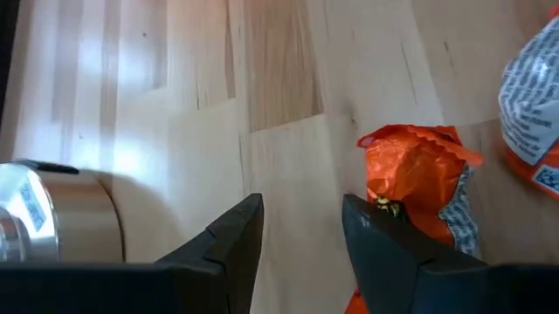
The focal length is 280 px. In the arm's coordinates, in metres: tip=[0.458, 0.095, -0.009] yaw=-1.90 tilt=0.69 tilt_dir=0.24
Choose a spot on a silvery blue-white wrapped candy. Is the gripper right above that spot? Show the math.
Silvery blue-white wrapped candy: pixel (533, 96)
Where the gripper would land: (307, 208)
Gap right in the picture ≈ 0.067 m
Gap up in the picture ≈ 0.026 m
Picture right, in the arm's axes = (cos(yaw), sin(yaw)) = (cos(-1.90), sin(-1.90)) = (-0.323, -0.946)
Picture up, in the arm's axes = (-sin(yaw), cos(yaw)) = (0.946, -0.323)
Move = gap right × picture right + gap up × picture up = 0.067 × (-0.323, -0.946) + 0.026 × (0.946, -0.323) = (0.003, -0.072) m
Goal = tip + move = (0.458, 0.095) + (0.003, -0.072) = (0.461, 0.023) m
Distance to move = √(0.003² + (-0.072)²) = 0.072 m
Lined up (within 0.02 m)? 0.072 ≥ 0.02, so no
